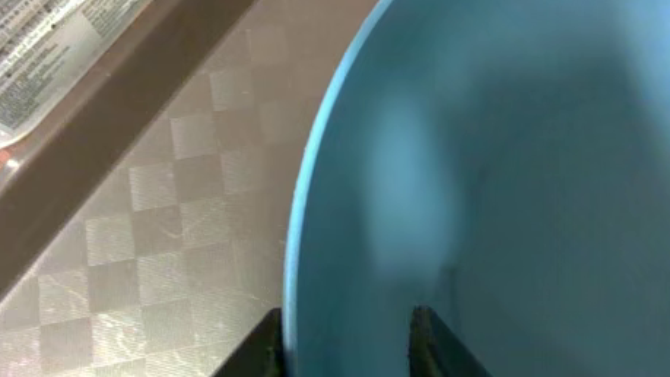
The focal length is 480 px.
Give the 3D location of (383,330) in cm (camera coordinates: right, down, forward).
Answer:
(1.0, 3.0, 10.2)

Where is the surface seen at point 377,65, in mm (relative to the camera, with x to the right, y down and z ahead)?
(8, -24, 92)

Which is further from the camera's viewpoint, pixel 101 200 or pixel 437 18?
pixel 101 200

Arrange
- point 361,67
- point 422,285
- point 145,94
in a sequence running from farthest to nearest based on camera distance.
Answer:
1. point 145,94
2. point 422,285
3. point 361,67

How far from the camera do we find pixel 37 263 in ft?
0.41

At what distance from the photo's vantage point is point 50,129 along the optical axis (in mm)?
124

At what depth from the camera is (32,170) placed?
0.12 metres

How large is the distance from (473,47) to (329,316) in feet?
0.23

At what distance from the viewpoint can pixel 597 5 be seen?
11.4 centimetres

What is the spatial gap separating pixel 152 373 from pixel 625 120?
14.3cm

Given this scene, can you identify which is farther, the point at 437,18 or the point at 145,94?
the point at 145,94

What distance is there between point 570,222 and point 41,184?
0.14 metres

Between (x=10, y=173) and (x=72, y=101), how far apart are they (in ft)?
0.08

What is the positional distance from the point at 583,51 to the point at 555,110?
16 mm

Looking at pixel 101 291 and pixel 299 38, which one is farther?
pixel 299 38

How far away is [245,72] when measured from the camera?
14.2cm

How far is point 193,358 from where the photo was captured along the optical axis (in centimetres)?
12.3

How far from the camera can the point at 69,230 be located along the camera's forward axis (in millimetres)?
129

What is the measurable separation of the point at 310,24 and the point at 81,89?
0.07 metres

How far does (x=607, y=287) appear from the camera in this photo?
4.80 inches

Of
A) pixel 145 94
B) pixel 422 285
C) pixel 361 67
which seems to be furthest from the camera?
pixel 145 94

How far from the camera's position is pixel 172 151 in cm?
13.5

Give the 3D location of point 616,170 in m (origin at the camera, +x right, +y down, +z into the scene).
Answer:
(0.077, -0.005, 0.127)
